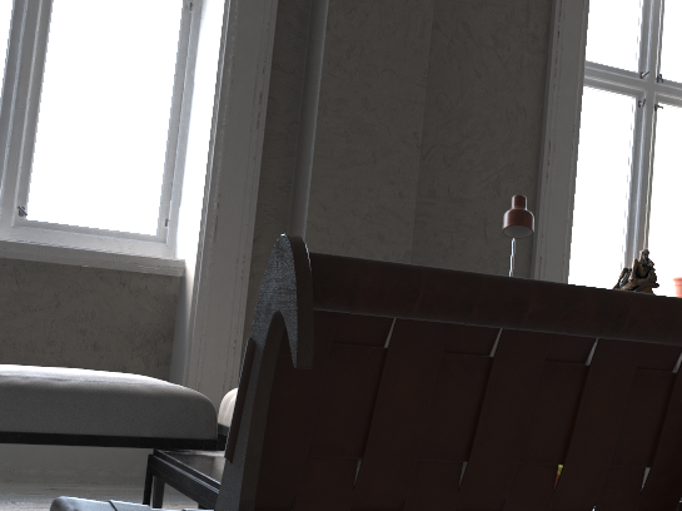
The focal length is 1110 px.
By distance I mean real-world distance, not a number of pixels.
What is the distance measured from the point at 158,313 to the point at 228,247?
0.42 metres

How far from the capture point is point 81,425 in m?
3.16

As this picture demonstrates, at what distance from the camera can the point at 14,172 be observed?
4.54m

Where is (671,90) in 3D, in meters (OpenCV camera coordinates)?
(1.77, -0.88, 5.79)

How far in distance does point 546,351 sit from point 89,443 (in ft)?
7.79

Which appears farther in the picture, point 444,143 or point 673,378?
point 444,143

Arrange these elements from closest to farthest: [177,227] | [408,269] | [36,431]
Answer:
[408,269] → [36,431] → [177,227]

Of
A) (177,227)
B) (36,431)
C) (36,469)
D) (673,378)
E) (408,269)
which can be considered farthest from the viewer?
(177,227)

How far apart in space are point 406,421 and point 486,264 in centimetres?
398

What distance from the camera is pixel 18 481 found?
4.33 metres

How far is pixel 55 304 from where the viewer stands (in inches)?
175

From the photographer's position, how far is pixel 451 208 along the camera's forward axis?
4854mm

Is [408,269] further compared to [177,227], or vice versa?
[177,227]

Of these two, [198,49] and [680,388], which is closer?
[680,388]

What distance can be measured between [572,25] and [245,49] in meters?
1.59

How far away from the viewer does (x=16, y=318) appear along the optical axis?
14.4ft

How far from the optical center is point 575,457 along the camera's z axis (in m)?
1.05

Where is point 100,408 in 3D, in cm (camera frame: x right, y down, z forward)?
(-66, 43, 318)

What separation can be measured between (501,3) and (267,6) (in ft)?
3.70

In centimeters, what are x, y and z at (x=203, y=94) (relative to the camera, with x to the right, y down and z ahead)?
(-56, -66, 463)

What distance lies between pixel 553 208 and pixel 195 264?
5.48 feet

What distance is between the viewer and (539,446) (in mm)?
1035

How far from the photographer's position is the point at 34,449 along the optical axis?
4.38 metres
